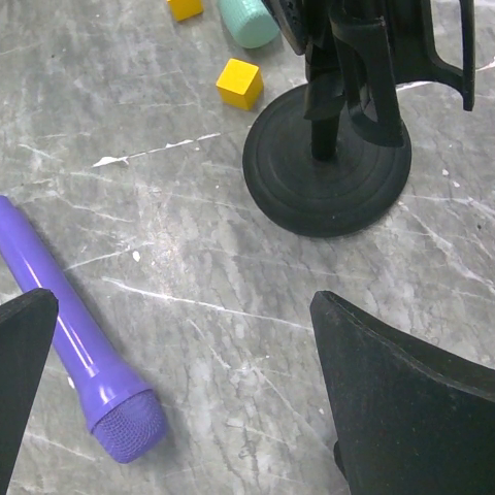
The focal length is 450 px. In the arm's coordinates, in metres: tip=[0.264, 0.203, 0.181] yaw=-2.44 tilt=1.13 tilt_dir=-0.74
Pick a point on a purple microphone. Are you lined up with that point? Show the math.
Purple microphone: at (126, 422)
Going straight down, the gripper lands at: (256, 330)
Error right in the image ≈ -0.076 m
Error up in the image ≈ -0.057 m
Image right, in the arm's axes = (cos(yaw), sin(yaw)) = (cos(-2.44), sin(-2.44)) = (-0.764, -0.645)
Image up, in the arm's axes = (-sin(yaw), cos(yaw)) = (0.645, -0.764)
Move = error right × image right + error up × image up = -0.076 × (-0.764, -0.645) + (-0.057) × (0.645, -0.764) = (0.021, 0.093) m
New position = tip + move = (0.264, 0.203) + (0.021, 0.093) = (0.285, 0.296) m
Distance to move = √(0.021² + 0.093²) = 0.095 m
Lined up (within 0.02 m)? 0.095 ≥ 0.02, so no
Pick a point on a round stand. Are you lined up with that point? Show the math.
Round stand: at (324, 198)
Going straight down, the gripper lands at: (256, 330)
Error right in the image ≈ 0.052 m
Error up in the image ≈ 0.087 m
Image right, in the arm's axes = (cos(yaw), sin(yaw)) = (cos(-2.44), sin(-2.44)) = (-0.764, -0.645)
Image up, in the arm's axes = (-sin(yaw), cos(yaw)) = (0.645, -0.764)
Move = error right × image right + error up × image up = 0.052 × (-0.764, -0.645) + 0.087 × (0.645, -0.764) = (0.016, -0.100) m
New position = tip + move = (0.264, 0.203) + (0.016, -0.100) = (0.280, 0.103) m
Distance to move = √(0.016² + (-0.100)²) = 0.101 m
Lined up (within 0.02 m)? 0.101 ≥ 0.02, so no
